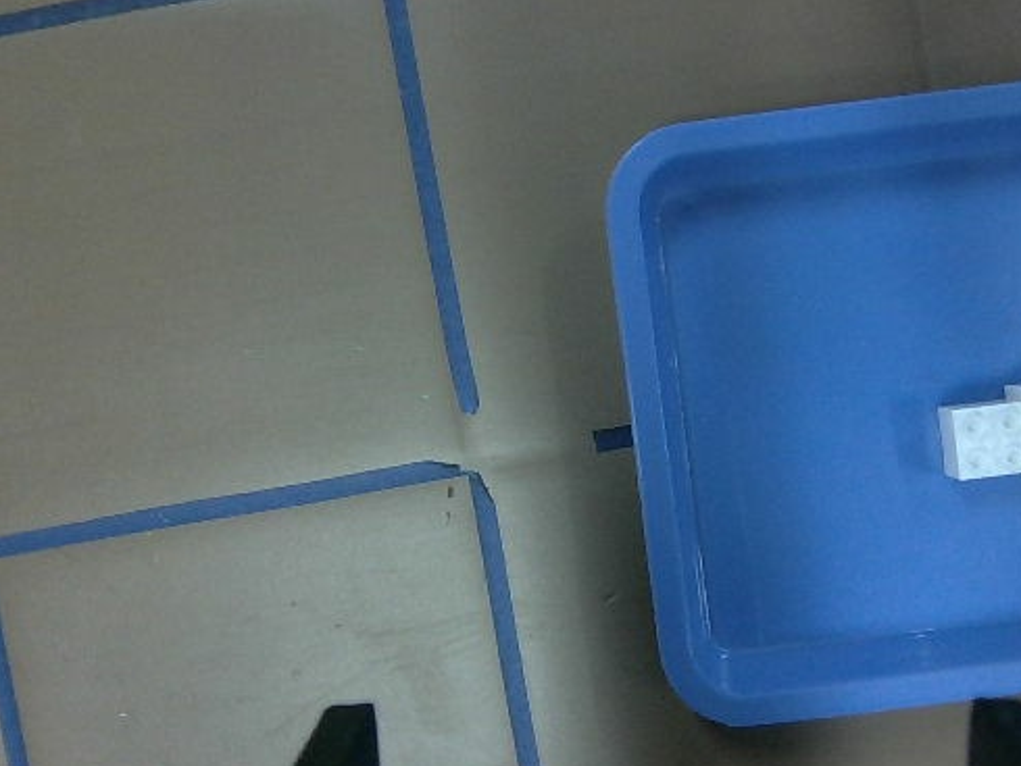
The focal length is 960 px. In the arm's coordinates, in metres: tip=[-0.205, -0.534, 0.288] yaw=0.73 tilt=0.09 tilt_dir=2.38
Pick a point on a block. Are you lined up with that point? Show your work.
Block: at (984, 444)
Spot straight below the gripper: (637, 485)
Gap right in the image ≈ 0.156 m
Gap up in the image ≈ 0.014 m
Image right, in the arm's axes = (cos(yaw), sin(yaw)) = (cos(0.73), sin(0.73)) = (0.745, 0.667)
Image up, in the arm's axes = (-sin(yaw), cos(yaw)) = (-0.667, 0.745)
Move = gap right * image right + gap up * image up = 0.156 * (0.745, 0.667) + 0.014 * (-0.667, 0.745) = (0.107, 0.114) m
New position = tip + move = (-0.205, -0.534) + (0.107, 0.114) = (-0.098, -0.420) m
Length of the move = sqrt(0.107^2 + 0.114^2) = 0.156 m
Lined up (within 0.02 m)? 0.156 >= 0.02, so no
